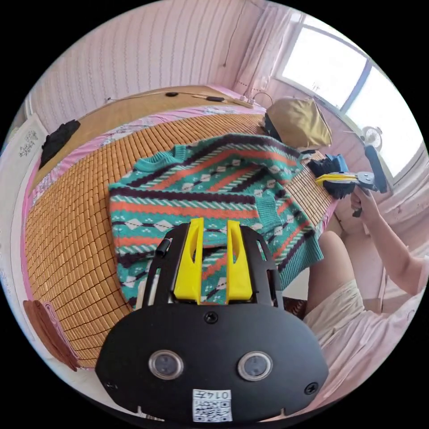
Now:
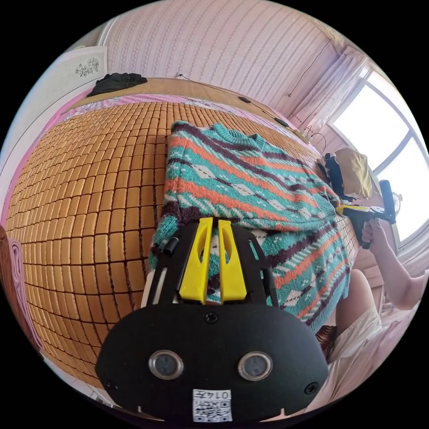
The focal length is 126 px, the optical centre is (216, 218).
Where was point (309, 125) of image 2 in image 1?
[254, 85]
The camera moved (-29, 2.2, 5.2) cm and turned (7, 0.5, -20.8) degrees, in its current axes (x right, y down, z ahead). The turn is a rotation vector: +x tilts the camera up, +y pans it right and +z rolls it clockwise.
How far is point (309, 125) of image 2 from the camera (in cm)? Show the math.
Match in image 1: (254, 85)
Lens distortion: too large to triangulate
Depth: about 129.5 cm
